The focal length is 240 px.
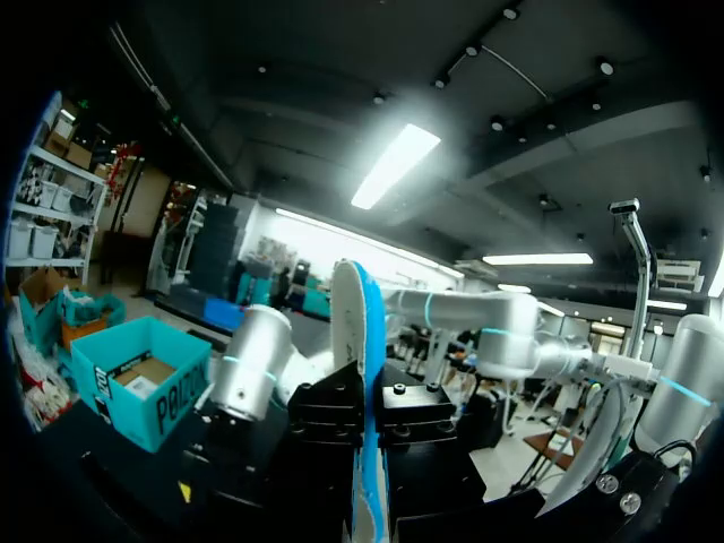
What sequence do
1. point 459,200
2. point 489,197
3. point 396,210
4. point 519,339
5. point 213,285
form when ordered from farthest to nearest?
point 396,210
point 459,200
point 489,197
point 213,285
point 519,339

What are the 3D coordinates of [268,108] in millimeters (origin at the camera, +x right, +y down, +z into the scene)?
(-1171, -1995, 2114)

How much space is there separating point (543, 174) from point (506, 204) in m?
0.683

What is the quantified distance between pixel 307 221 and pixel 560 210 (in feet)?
14.258

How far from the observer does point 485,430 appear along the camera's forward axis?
1.454m

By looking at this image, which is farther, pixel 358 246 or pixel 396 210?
pixel 358 246

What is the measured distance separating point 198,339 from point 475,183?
2.661m

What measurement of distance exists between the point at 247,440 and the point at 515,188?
3.265m

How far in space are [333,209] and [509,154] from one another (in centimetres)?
347.2

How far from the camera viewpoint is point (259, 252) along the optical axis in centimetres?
425.8

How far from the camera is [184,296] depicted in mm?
1364

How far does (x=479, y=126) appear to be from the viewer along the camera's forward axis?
1.746 m

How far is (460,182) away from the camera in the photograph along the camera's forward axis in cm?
237.2

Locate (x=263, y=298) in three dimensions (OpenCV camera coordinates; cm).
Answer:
(-89.8, 17.6, 190.5)

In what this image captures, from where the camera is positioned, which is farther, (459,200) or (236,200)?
(236,200)

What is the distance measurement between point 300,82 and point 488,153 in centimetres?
204.7

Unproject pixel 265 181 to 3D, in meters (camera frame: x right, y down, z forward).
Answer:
(-2.099, -1.959, 4.287)

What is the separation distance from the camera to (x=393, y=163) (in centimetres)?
200.7

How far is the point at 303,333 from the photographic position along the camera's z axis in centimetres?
190.2

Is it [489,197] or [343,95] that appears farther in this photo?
[489,197]

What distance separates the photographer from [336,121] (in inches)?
85.65

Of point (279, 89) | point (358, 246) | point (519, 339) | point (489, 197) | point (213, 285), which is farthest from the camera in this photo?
point (358, 246)

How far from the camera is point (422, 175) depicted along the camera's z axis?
2.856 m
